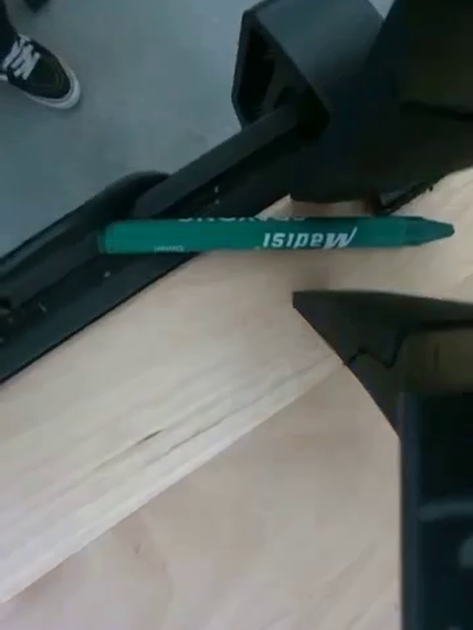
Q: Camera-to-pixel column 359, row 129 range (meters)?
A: Around 0.068 m
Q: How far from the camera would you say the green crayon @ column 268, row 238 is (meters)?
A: Around 0.085 m
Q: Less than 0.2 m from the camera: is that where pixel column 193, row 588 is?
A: Yes
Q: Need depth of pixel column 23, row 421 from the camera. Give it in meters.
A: Around 0.088 m
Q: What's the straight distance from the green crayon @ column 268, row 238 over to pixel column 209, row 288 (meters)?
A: Around 0.017 m
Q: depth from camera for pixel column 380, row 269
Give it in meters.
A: Around 0.096 m
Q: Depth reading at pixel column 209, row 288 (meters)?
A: Around 0.091 m
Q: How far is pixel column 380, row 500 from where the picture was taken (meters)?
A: Around 0.102 m
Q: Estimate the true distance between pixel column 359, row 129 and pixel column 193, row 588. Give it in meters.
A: Around 0.100 m
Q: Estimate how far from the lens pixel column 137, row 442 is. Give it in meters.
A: Around 0.092 m
